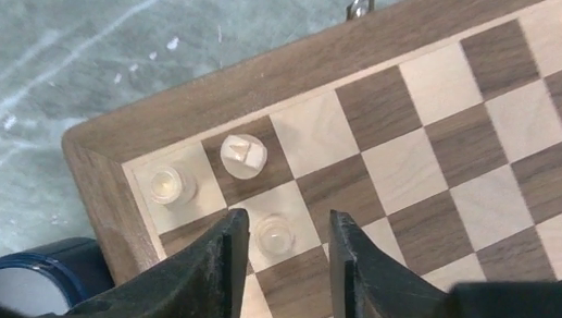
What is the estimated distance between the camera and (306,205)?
0.662 feet

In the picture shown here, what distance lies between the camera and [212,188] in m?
0.200

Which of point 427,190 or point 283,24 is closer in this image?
point 427,190

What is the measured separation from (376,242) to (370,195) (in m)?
0.020

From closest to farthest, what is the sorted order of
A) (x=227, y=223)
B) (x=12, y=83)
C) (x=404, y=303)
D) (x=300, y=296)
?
(x=404, y=303) < (x=227, y=223) < (x=300, y=296) < (x=12, y=83)

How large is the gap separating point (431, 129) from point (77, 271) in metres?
0.153

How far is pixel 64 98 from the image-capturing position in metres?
0.224

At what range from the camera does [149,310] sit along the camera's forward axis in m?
0.075

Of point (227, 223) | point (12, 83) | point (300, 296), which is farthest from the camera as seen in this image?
point (12, 83)

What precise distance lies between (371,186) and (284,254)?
47mm

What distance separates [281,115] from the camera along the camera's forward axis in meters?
0.203

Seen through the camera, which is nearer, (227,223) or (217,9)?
(227,223)

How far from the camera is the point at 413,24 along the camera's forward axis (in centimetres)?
20.8

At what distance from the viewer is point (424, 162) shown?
205mm

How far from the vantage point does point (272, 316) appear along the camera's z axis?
0.650ft

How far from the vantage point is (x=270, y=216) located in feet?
0.654

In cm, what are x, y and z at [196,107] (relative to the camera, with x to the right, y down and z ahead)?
(-3.6, -2.2, 20.2)

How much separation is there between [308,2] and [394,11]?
4.5 centimetres

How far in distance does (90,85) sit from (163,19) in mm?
46

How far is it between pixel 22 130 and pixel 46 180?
0.026m

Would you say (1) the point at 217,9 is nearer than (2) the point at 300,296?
No

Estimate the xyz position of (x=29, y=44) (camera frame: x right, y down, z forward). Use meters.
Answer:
(-0.116, -0.053, 0.225)

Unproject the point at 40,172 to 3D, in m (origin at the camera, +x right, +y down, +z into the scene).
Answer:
(-0.110, 0.006, 0.222)
